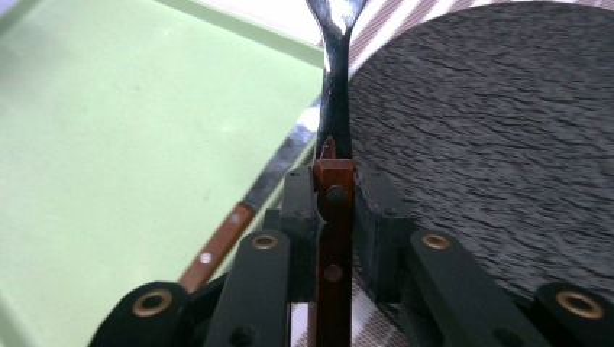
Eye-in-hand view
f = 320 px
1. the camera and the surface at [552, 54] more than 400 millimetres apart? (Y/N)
N.
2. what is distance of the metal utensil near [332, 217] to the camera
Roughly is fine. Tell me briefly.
Roughly 95 millimetres.
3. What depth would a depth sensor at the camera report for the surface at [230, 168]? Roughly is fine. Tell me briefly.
Somewhere near 206 millimetres.
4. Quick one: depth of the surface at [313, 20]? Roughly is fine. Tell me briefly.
About 248 millimetres.
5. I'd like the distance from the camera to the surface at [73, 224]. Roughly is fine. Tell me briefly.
220 millimetres.
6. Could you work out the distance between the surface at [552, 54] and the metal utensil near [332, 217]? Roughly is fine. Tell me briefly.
It's about 182 millimetres.
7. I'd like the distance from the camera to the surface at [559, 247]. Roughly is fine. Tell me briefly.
Maybe 148 millimetres.
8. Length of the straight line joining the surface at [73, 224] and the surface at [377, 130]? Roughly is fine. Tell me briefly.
About 218 millimetres apart.
